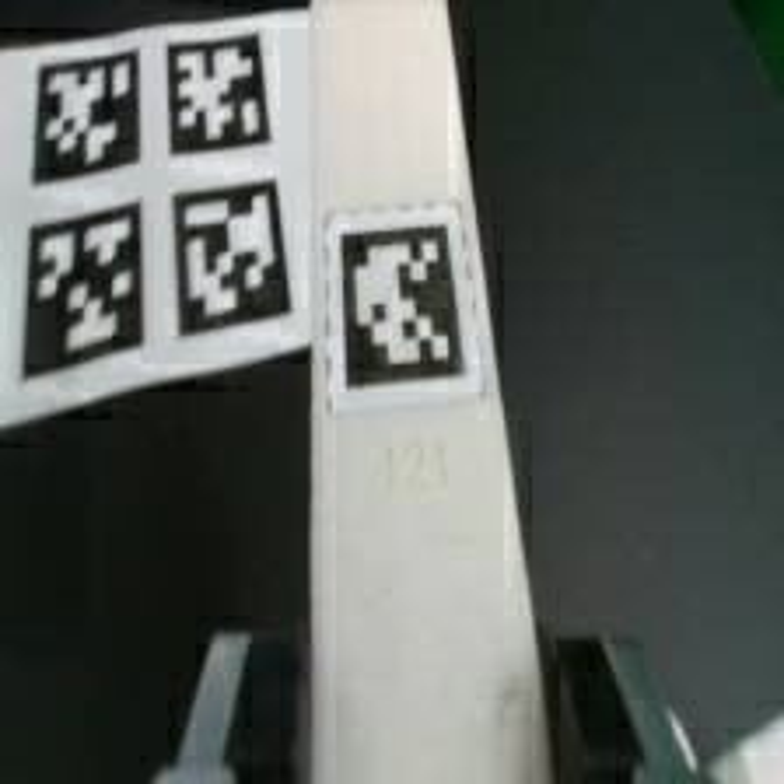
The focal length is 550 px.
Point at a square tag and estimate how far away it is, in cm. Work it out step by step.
Position in the image: (89, 110)
Opposite edges: (36, 117), (138, 117)
Span in the image = 138 - 36 = 102 px
Real span ≈ 4.7 cm
Distance from the camera = focal length * real span / span in the image = 550 * 4.7 / 102 = 25.3 cm
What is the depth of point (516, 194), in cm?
28.3
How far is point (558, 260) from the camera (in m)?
0.271
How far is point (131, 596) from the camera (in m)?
0.203
